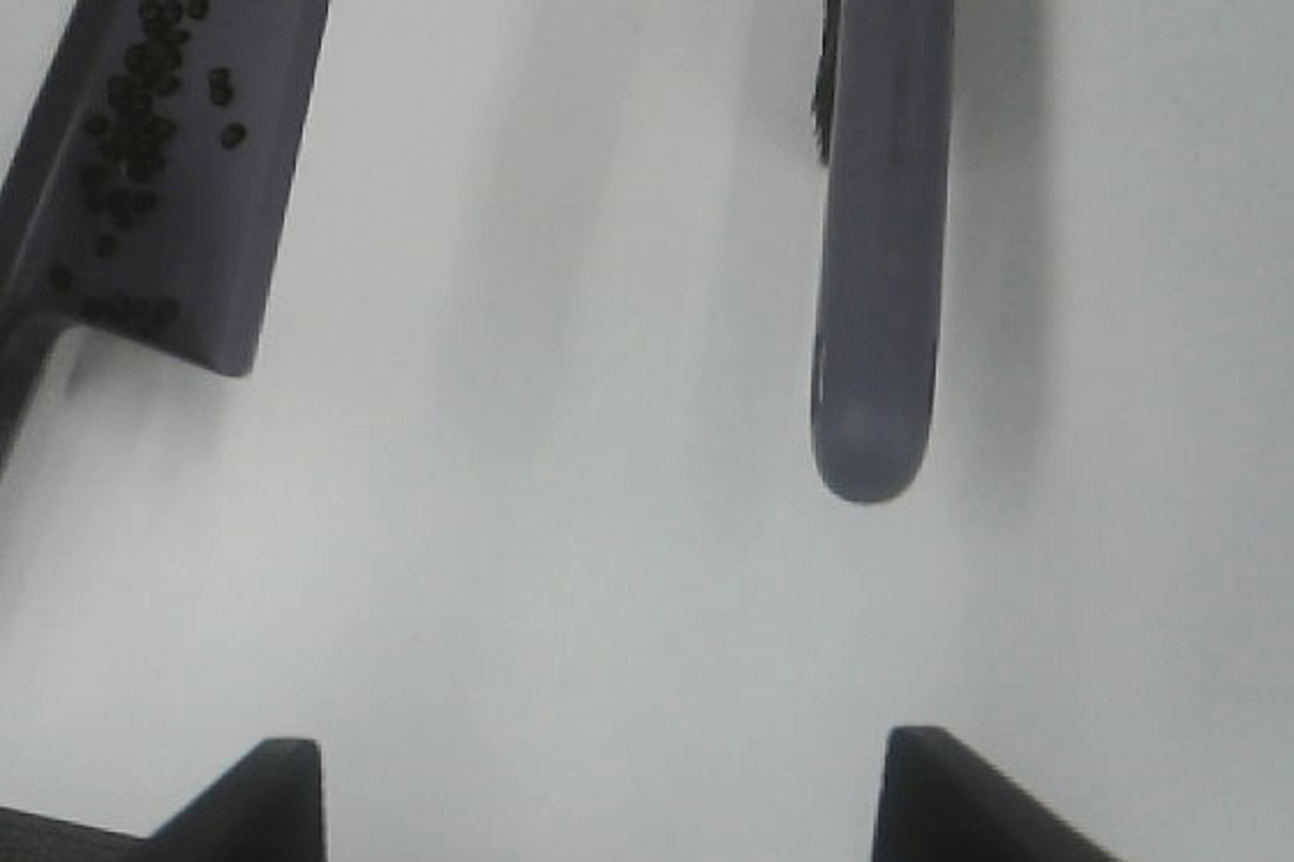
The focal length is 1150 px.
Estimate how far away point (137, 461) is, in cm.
45.6
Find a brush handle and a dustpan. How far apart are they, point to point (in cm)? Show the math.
Brush handle: pixel (881, 303), depth ~ 26.6 cm
Dustpan: pixel (155, 188), depth ~ 46.5 cm
Offset in the image plane ~ 25.4 cm
Depth offset = 46.5 - 26.6 = 19.9 cm
Straight-line distance = sqrt(offset in the image plane**2 + depth offset**2) = sqrt(25.4**2 + 19.9**2) = 32.3 cm
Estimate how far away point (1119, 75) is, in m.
0.388
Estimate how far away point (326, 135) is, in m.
0.453
